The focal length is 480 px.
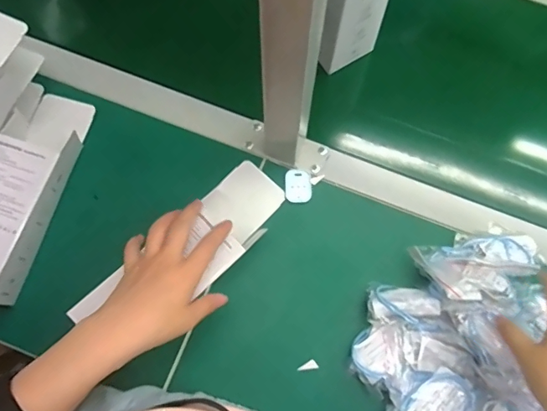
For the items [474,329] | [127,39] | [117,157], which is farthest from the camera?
[127,39]

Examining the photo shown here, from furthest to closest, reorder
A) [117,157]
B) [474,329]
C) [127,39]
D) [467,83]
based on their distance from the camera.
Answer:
1. [467,83]
2. [127,39]
3. [117,157]
4. [474,329]

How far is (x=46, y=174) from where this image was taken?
19.39 inches

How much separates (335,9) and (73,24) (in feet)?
1.946

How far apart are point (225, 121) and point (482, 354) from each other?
38.2 centimetres

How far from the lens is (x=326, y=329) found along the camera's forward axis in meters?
0.517

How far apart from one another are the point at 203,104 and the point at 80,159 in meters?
0.161

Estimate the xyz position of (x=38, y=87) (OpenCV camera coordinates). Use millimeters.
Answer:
(-287, -144, 588)

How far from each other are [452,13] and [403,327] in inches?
28.16

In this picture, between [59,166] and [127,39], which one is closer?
[59,166]

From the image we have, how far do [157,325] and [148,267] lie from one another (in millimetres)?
52

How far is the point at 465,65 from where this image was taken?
981mm

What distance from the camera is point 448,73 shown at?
3.273 feet

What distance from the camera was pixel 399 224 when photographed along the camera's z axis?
543 millimetres

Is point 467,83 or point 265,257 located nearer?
point 265,257

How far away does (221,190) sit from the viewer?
55.7 centimetres

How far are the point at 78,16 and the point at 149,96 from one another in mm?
390

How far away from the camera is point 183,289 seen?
0.401m

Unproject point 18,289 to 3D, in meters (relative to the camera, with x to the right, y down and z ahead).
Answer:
(-0.274, 0.090, 0.519)

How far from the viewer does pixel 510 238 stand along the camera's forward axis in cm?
52.2

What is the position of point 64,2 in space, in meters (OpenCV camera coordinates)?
(-0.375, -0.364, 0.866)

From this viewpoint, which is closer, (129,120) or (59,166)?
(59,166)

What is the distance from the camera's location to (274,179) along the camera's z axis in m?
0.561
